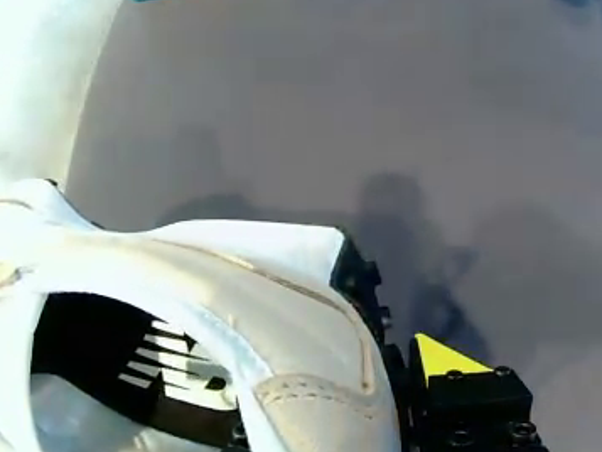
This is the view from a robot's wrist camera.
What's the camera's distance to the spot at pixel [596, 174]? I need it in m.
0.307
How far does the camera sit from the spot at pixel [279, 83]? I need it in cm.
39.9
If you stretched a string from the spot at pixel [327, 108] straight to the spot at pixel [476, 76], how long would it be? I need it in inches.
7.0
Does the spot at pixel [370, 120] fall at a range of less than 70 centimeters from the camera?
yes
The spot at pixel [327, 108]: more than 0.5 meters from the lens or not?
no
